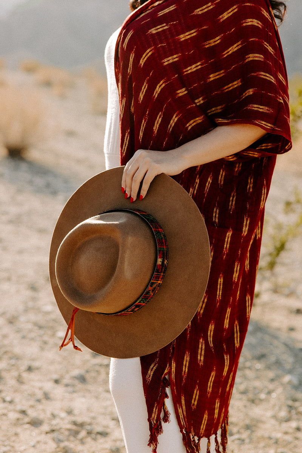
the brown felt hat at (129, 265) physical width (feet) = 1.2
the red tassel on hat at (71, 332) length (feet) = 0.3
